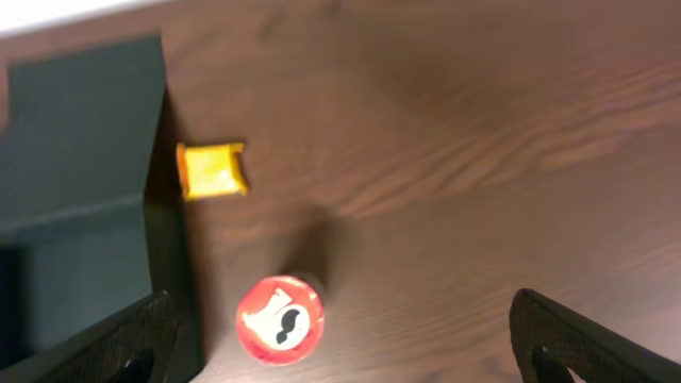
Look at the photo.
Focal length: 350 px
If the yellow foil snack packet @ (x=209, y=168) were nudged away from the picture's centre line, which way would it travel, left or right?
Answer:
left
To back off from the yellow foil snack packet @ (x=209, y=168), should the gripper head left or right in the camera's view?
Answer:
right
